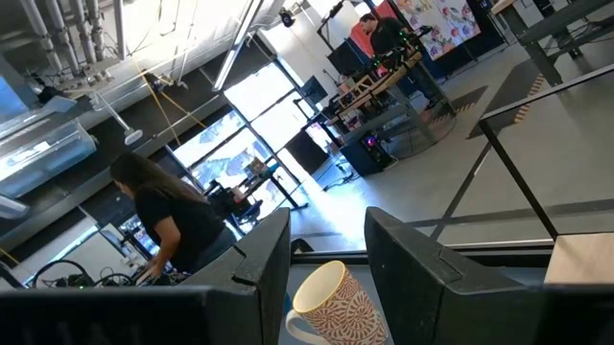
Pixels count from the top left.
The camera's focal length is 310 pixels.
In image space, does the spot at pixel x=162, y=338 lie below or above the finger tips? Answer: below
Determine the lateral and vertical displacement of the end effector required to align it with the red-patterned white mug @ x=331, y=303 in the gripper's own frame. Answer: right 1.7 centimeters; down 21.4 centimeters
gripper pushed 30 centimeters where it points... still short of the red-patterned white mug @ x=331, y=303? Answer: no
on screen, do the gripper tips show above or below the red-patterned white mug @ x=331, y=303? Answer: above
